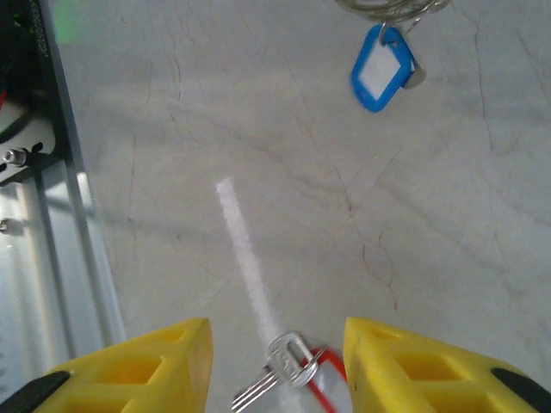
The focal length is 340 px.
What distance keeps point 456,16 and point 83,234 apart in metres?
0.244

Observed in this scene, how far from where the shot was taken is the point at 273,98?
18.5 centimetres

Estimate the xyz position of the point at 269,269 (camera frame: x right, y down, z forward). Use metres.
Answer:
(-0.001, 0.032, 0.177)

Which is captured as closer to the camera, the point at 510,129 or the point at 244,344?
the point at 510,129

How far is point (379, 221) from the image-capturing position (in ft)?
0.531

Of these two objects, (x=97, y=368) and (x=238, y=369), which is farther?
(x=238, y=369)

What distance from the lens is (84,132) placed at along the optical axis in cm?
22.6

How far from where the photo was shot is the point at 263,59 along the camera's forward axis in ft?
0.620

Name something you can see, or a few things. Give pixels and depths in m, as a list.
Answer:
- blue key (381, 73): 0.149 m
- table (257, 129): 0.186 m
- red key (297, 368): 0.167 m

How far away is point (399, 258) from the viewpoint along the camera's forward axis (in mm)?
158

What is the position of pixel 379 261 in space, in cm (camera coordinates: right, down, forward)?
(5.1, 2.5, 16.0)

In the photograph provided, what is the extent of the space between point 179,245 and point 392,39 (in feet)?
0.494

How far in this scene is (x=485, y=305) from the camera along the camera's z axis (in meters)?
0.145

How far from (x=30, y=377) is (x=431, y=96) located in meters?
0.294

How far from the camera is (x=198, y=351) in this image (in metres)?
0.080

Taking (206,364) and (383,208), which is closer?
(206,364)

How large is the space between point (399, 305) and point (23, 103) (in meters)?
0.274

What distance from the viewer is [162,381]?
0.197ft
